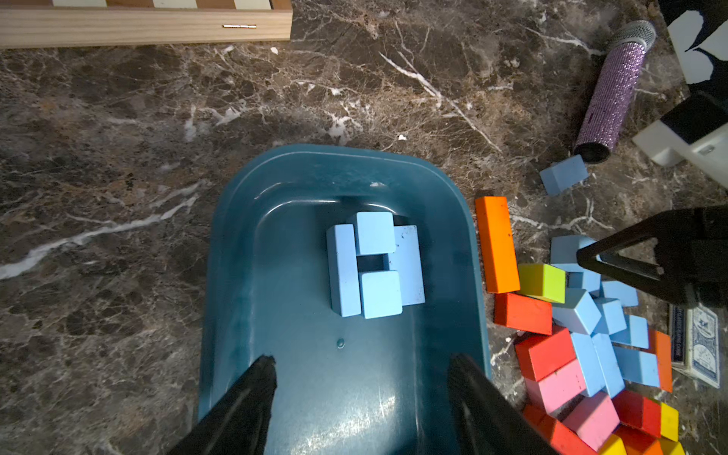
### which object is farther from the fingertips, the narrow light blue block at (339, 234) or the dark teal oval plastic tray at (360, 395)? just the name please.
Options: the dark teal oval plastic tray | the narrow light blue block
the dark teal oval plastic tray

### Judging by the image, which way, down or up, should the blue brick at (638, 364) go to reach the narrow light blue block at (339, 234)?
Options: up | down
up

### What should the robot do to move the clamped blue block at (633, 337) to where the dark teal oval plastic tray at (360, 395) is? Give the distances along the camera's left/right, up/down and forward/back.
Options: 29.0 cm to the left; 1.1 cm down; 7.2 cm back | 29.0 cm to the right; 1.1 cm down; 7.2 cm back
29.0 cm to the left; 1.1 cm down; 7.2 cm back

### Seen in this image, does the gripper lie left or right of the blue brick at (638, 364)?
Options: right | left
left

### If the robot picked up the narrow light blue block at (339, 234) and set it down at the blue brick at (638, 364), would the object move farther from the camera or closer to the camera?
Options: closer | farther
farther

